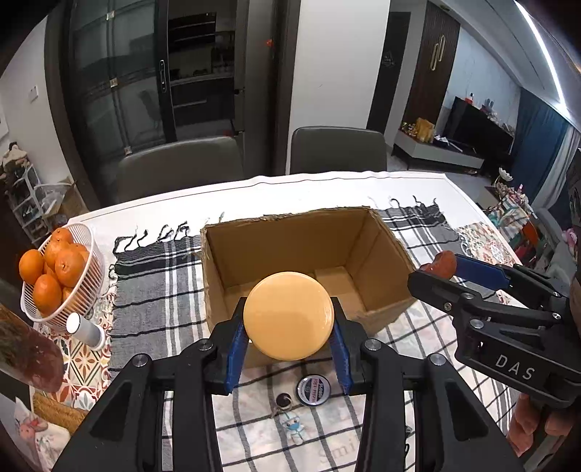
Prompt: Is the point at 271,419 nearer the camera than the point at 437,324 is?
a) Yes b) No
Response: a

Prompt: the point at 115,171 further than 80 cm from cam
a) No b) Yes
Response: b

Prompt: Which is farther out, the point at 274,414 or the point at 384,88?
a) the point at 384,88 b) the point at 274,414
Response: a

Prompt: How much distance separates the camera from the point at 310,73?
a) 102 cm b) 56 cm
Response: a

Prompt: distance camera the point at 358,234
a) 20 cm b) 57 cm c) 34 cm d) 97 cm
Response: c

Prompt: In the actual world, the point at 437,324 is how far from the point at 274,414?
a) 33 cm b) 13 cm c) 21 cm d) 53 cm
Response: a

Prompt: What is the distance between the point at 310,73 and the point at 384,88, measured point to point?
a) 708 cm b) 207 cm c) 112 cm d) 383 cm
Response: b

